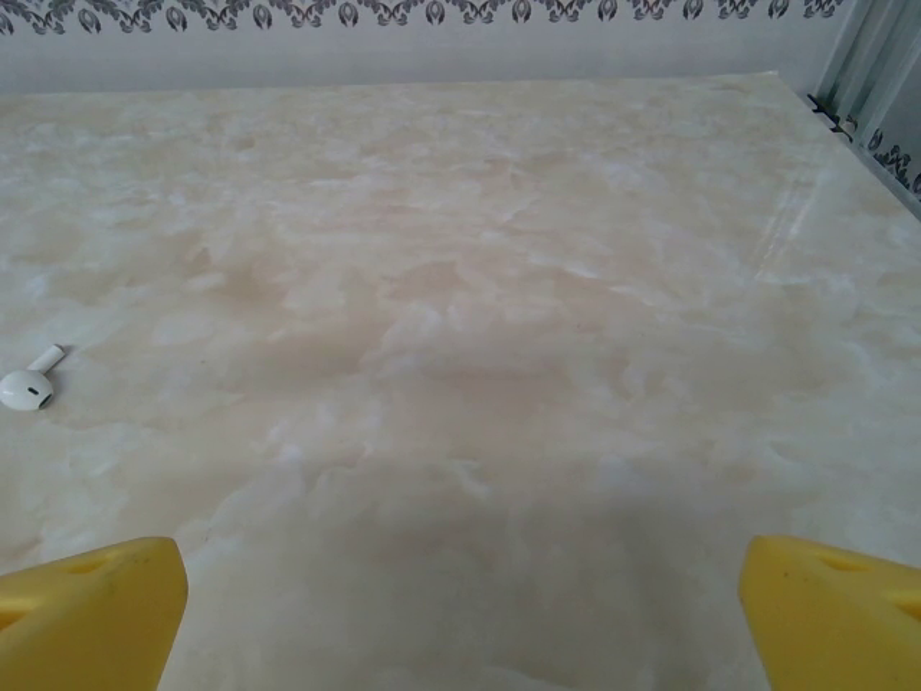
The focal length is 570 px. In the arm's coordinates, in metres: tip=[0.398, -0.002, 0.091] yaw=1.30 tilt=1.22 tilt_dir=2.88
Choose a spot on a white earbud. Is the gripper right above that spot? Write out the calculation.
White earbud: at (26, 389)
Where the gripper would land: below the image
Gap right in the image ≈ -0.168 m
Gap up in the image ≈ 0.099 m
Image right, in the arm's axes = (cos(yaw), sin(yaw)) = (cos(1.30), sin(1.30)) = (0.267, 0.964)
Image up, in the arm's axes = (-sin(yaw), cos(yaw)) = (-0.964, 0.267)
Move = gap right × image right + gap up × image up = -0.168 × (0.267, 0.964) + 0.099 × (-0.964, 0.267) = (-0.140, -0.136) m
Goal = tip + move = (0.398, -0.002) + (-0.140, -0.136) = (0.258, -0.138) m
Distance to move = √((-0.140)² + (-0.136)²) = 0.195 m
Lined up (within 0.02 m)? 0.195 ≥ 0.02, so no
